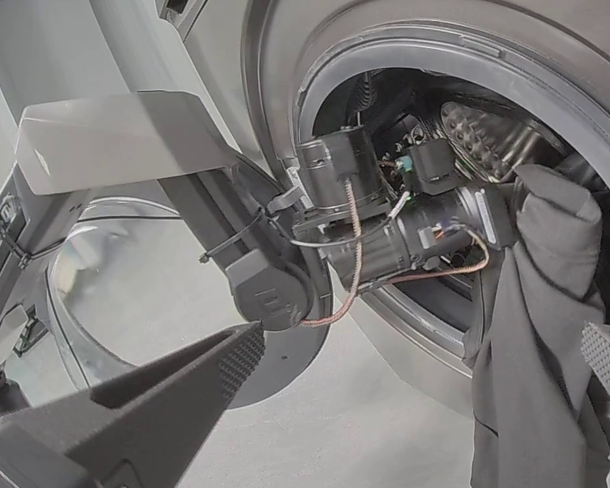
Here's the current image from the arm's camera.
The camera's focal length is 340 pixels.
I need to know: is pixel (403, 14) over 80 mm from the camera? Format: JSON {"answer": true}
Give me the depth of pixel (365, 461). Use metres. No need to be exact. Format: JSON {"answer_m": 0.63}
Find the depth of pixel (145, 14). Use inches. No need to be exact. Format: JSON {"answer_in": 75}
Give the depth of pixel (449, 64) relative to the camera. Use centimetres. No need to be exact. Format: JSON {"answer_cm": 13}
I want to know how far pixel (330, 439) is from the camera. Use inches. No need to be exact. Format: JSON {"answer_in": 28}
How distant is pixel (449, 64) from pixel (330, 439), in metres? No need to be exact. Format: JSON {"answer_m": 0.76}
